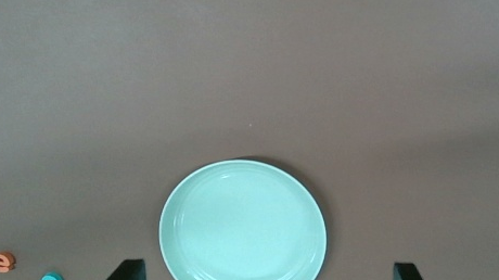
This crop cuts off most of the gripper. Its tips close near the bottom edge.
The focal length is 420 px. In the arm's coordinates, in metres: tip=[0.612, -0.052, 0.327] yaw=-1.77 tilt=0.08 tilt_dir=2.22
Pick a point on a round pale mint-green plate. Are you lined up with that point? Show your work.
Round pale mint-green plate: pixel (244, 237)
Going straight down, the gripper lands at: (303, 121)
Offset right in the image ≈ -0.073 m
Offset up in the image ≈ -0.143 m
Image right, in the arm's axes = (cos(yaw), sin(yaw)) = (cos(-1.77), sin(-1.77)) = (-0.198, -0.980)
Image up, in the arm's axes = (-sin(yaw), cos(yaw)) = (0.980, -0.198)
Move = offset right × image right + offset up × image up = -0.073 × (-0.198, -0.980) + (-0.143) × (0.980, -0.198) = (-0.126, 0.100) m
Target = tip + move = (0.612, -0.052) + (-0.126, 0.100) = (0.486, 0.048) m
Distance to move = √((-0.126)² + 0.100²) = 0.161 m
Lined up (within 0.02 m)? 0.161 ≥ 0.02, so no
